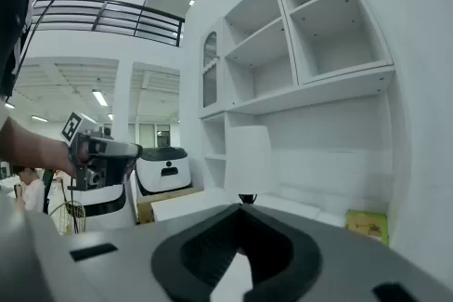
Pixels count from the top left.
- what is distance of the lamp to the camera
(Unit: centimeters)
- 35 cm
- Give me the width of the lamp, please. (Unit: centimeters)
- 12 cm
